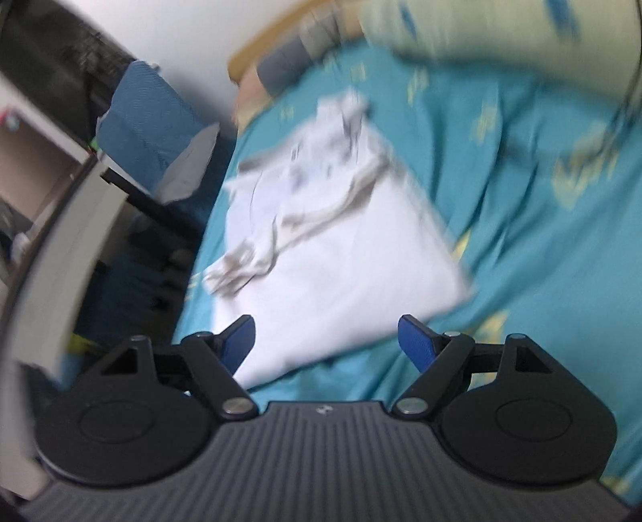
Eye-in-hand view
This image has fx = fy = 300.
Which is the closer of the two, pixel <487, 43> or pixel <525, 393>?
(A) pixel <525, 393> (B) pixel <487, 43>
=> A
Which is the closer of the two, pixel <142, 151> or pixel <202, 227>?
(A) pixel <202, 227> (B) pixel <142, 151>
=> A
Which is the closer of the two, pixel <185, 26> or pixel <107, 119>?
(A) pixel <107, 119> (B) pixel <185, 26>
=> B
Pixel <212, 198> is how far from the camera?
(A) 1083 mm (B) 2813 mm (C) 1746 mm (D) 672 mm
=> A
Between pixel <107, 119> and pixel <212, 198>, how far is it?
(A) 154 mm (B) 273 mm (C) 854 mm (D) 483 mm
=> C
